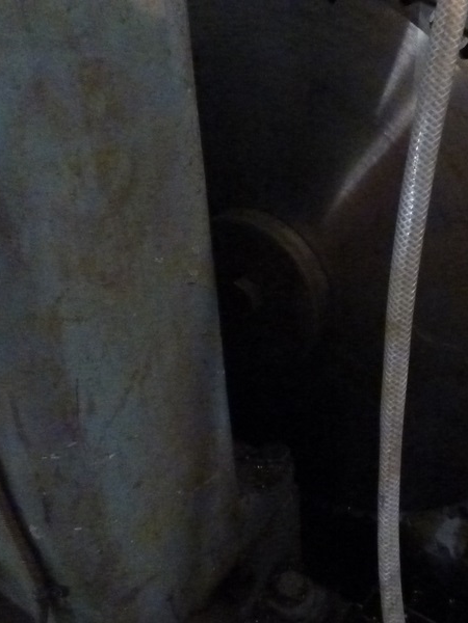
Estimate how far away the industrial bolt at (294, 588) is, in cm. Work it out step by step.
Endpoints: (274, 586), (308, 586)
Actual size ≈ 3.6 cm
Apparent size = 308 − 274 = 34 px
Focal length ≈ 650 px
Depth = focal length × actual size / apparent size = 650 × 3.6 / 34 = 68.8 cm
